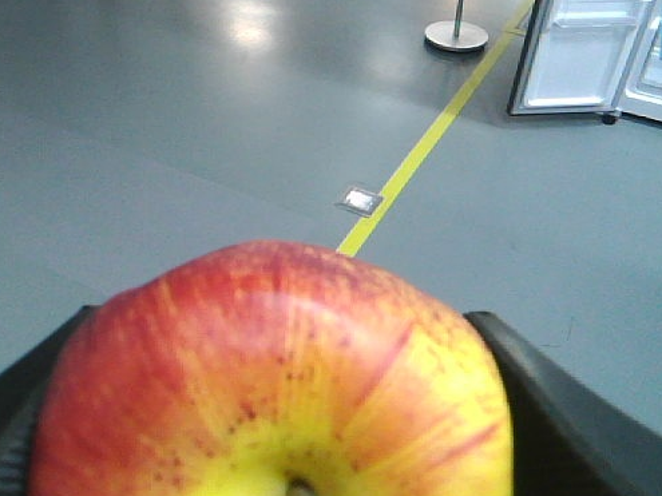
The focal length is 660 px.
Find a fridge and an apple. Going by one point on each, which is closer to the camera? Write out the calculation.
Fridge: pixel (623, 26), depth ≈ 210.9 cm
Apple: pixel (276, 387), depth ≈ 8.4 cm
Comparison: 8.4 < 210.9
Closer: apple
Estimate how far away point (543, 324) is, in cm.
162.1
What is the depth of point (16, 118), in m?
2.349
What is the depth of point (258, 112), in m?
2.405
